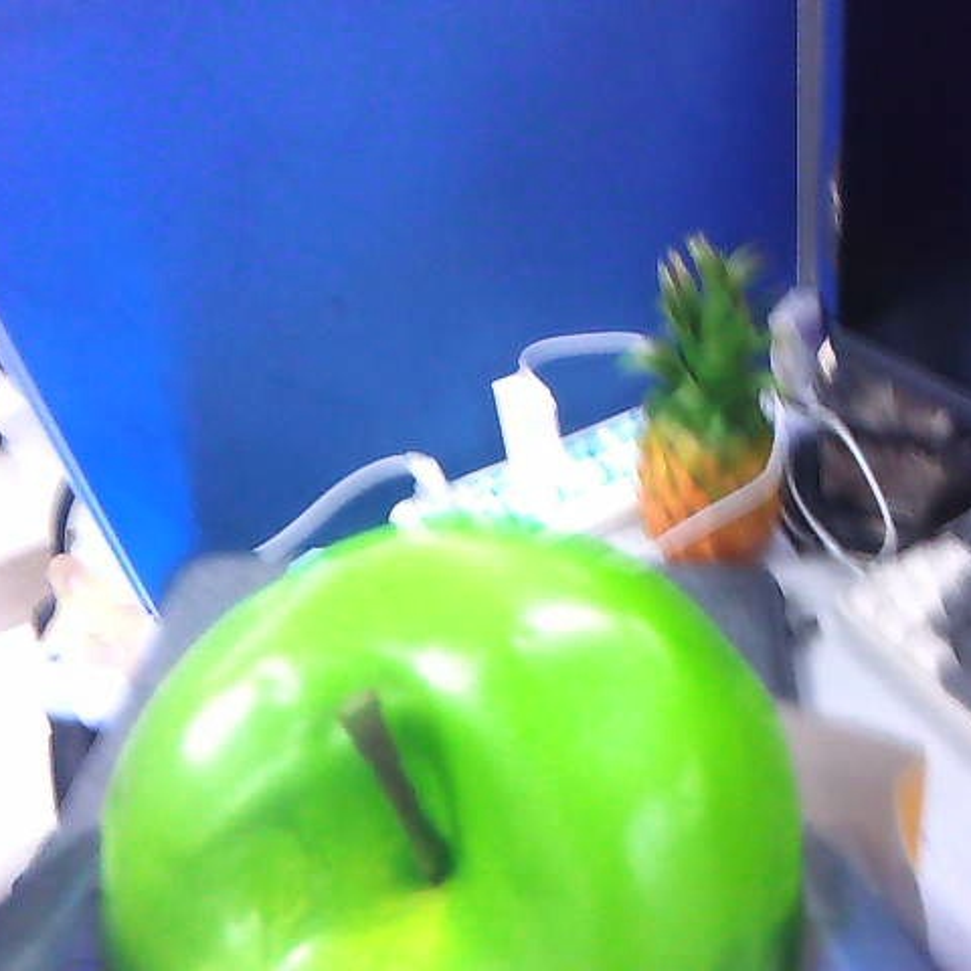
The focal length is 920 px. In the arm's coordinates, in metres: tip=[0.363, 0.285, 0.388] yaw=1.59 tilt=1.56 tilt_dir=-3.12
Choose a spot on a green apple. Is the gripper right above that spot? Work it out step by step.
Green apple: at (456, 781)
Going straight down, the gripper lands at: (451, 840)
Error right in the image: about 0.004 m
Error up in the image: about -0.007 m, after correcting for the viewing angle (in raw pixels, the point is above the landing spot)
Image right, in the arm's axes = (cos(yaw), sin(yaw)) = (cos(1.59), sin(1.59)) = (-0.019, 1.000)
Image up, in the arm's axes = (-sin(yaw), cos(yaw)) = (-1.000, -0.019)
Move = error right * image right + error up * image up = 0.004 * (-0.019, 1.000) + (-0.007) * (-1.000, -0.019) = (0.007, 0.004) m
New position = tip + move = (0.363, 0.285) + (0.007, 0.004) = (0.370, 0.289) m
Distance to move = sqrt(0.007^2 + 0.004^2) = 0.008 m
Lined up (within 0.02 m)? 0.008 < 0.02, so yes
